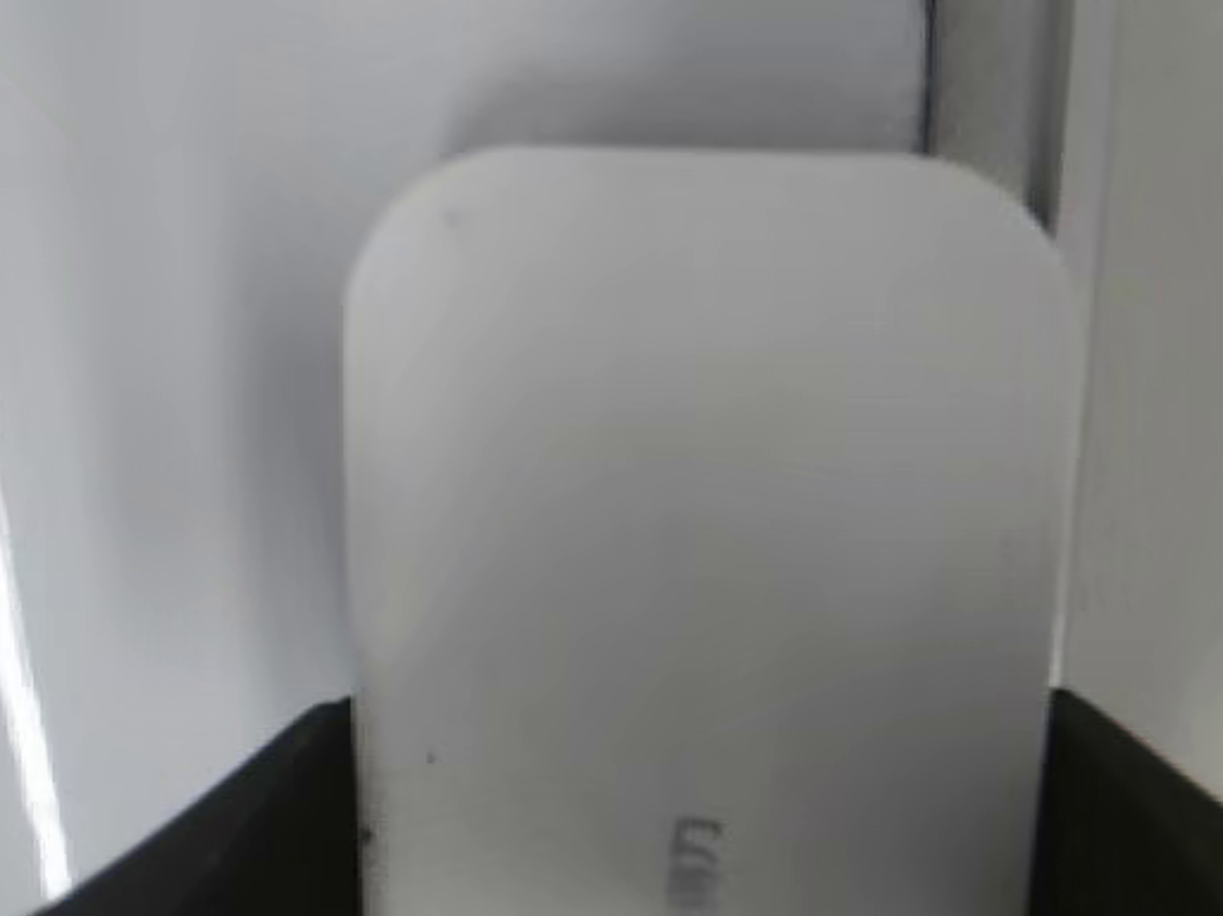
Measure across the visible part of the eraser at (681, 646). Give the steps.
True span ~ 6.0 cm
Edges: (358, 646), (1052, 646)
Span in the image = 1052 - 358 = 694 px
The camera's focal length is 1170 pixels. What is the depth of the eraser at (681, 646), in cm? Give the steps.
Distance from the camera = focal length * true span / span in the image = 1170 * 6.0 / 694 = 10.1 cm
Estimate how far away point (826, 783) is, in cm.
10.1
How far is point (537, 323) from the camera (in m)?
0.10
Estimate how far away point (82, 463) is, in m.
0.13
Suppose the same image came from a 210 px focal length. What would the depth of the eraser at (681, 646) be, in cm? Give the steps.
Distance from the camera = focal length * true span / span in the image = 210 * 6.0 / 694 = 1.8 cm
